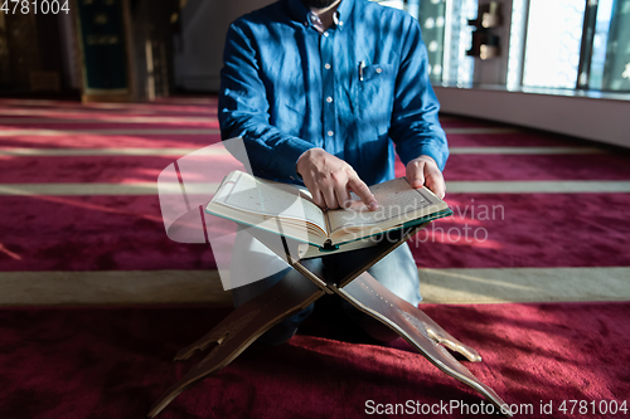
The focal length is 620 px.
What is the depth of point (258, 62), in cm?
102.2
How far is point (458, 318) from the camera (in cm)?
109.8
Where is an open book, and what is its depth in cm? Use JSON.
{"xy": [319, 222], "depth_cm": 72.9}
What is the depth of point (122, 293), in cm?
119.6
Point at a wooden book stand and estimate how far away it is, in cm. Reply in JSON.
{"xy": [306, 296], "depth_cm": 84.1}
